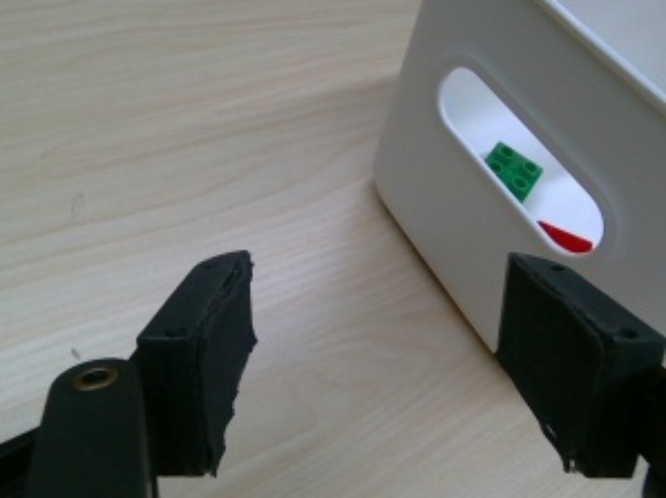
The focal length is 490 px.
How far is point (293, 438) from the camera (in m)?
0.207
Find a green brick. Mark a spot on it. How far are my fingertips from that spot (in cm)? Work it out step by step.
Where the fingertips would meet: at (378, 297), depth ≈ 11.4 cm
Green brick: at (512, 168), depth ≈ 29.1 cm
Ahead = object depth - fingertip depth = 29.1 - 11.4 = 17.7 cm
Right of the fingertips ≈ 9.6 cm
Down from the fingertips ≈ -6.6 cm
Straight-line distance = √(ahead² + right² + down²) = √(17.7² + 9.6² + (-6.6)²) = 21.2 cm
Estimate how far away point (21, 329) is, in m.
0.209
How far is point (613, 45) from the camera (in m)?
0.328
